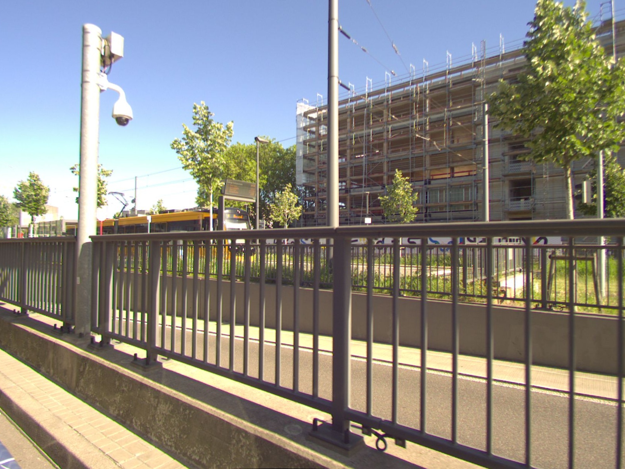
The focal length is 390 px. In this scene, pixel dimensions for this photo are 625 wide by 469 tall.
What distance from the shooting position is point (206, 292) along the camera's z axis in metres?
11.2

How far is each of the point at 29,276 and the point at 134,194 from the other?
4629cm

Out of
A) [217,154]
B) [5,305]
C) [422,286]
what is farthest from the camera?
[217,154]

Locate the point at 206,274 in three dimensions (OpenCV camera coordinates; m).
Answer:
(-3.32, 1.22, 11.96)

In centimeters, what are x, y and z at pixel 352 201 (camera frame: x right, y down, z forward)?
(570, -469, 5669)

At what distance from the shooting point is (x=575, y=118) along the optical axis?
270 inches

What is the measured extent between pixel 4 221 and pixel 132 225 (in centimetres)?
1469

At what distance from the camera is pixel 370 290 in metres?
8.61

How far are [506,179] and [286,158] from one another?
131 ft

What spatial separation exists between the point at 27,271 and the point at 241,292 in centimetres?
601

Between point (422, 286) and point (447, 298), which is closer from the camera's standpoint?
point (447, 298)

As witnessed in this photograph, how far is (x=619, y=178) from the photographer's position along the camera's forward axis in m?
20.1

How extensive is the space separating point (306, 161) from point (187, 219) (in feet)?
121

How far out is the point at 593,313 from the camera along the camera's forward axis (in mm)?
7337

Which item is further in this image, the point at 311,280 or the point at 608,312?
the point at 311,280

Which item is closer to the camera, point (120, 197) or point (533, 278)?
point (533, 278)

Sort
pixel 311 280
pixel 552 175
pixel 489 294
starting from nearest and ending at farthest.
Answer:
pixel 489 294, pixel 311 280, pixel 552 175

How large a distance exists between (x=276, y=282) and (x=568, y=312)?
629 cm

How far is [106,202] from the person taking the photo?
2024 cm

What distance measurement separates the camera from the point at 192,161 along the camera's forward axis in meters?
13.8

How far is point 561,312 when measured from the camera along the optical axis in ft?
20.1

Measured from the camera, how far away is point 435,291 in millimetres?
7910

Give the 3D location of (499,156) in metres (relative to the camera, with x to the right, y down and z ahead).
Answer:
(19.11, -7.77, 41.56)
